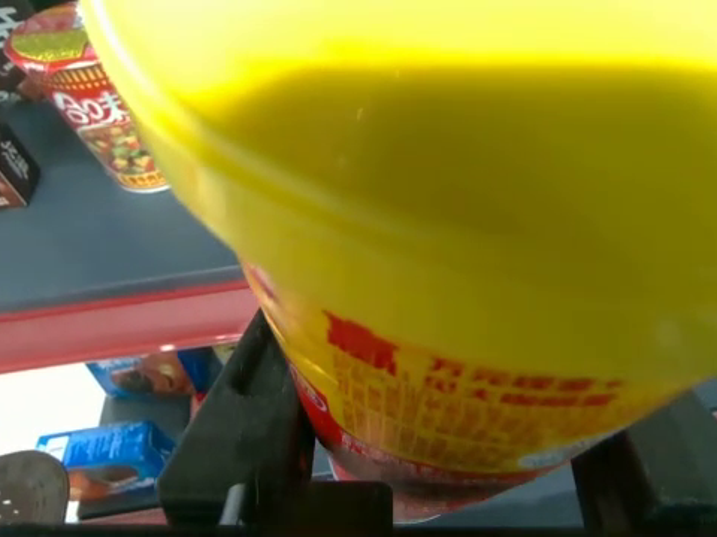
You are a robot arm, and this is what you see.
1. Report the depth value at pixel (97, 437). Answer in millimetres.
622 millimetres
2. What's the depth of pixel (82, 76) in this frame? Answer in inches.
11.0 inches
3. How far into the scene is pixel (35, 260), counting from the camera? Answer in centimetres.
32.1 centimetres
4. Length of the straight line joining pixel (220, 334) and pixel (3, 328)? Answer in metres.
0.120 metres
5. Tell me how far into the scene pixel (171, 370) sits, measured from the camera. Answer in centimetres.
66.0 centimetres
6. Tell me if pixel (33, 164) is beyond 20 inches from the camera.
no
